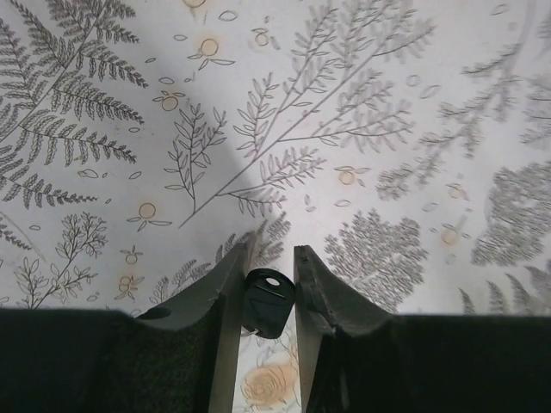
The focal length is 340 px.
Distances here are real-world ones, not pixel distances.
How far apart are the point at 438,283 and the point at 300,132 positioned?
121 mm

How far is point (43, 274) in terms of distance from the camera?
0.173 metres

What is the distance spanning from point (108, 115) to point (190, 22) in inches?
2.39

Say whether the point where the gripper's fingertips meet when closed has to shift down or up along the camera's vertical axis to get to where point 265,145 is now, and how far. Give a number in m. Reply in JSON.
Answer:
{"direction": "up", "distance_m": 0.052}

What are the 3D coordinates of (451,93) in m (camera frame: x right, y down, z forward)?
(0.095, -0.064, 0.180)

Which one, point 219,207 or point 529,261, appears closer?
point 219,207

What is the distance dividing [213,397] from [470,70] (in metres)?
0.198

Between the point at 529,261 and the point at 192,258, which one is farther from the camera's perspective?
the point at 529,261

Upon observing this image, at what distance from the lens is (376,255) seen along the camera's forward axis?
0.191 meters

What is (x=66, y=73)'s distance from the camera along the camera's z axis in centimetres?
16.0

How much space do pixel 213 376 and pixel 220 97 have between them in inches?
5.35

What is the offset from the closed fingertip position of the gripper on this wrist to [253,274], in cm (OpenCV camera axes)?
(-0.6, 0.7, -1.4)

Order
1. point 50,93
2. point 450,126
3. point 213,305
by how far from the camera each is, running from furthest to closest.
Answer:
point 450,126
point 50,93
point 213,305

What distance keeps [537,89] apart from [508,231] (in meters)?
0.081

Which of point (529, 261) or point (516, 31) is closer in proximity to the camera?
point (516, 31)

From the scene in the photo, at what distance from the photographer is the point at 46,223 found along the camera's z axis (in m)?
0.169

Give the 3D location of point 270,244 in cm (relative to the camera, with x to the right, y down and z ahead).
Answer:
(-0.4, 1.9, 18.3)

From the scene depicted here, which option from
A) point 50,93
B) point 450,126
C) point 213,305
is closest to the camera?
point 213,305

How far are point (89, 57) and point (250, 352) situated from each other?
0.176 metres

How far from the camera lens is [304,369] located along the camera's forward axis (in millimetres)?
106

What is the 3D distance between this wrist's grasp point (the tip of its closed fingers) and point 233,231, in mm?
37

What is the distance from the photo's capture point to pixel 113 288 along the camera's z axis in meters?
0.178

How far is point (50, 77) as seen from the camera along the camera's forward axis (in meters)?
0.159

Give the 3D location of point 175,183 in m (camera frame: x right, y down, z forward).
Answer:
(-0.053, -0.014, 0.173)

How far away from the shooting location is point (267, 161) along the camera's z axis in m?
0.176

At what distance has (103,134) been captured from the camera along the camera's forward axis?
0.166m

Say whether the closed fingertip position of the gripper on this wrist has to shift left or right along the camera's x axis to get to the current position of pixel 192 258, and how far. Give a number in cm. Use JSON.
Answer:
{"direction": "left", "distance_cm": 4.2}
